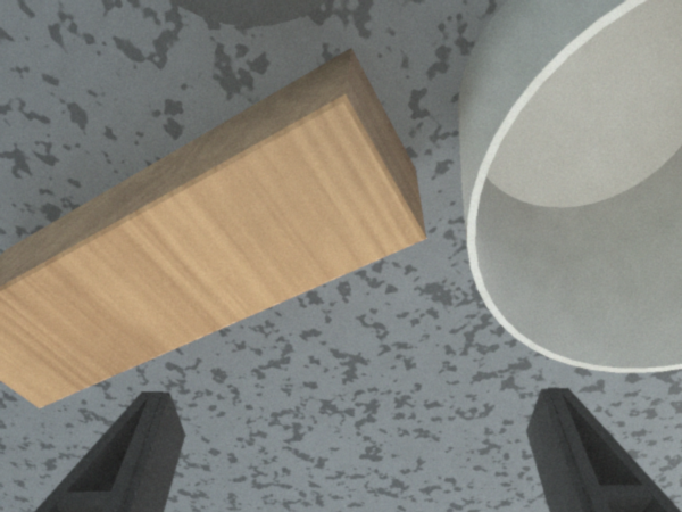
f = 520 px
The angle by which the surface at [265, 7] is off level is 0°.
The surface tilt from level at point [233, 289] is 0°.
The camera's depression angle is 55°.
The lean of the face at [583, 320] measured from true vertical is 6°.
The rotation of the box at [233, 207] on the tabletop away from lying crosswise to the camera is 30°.
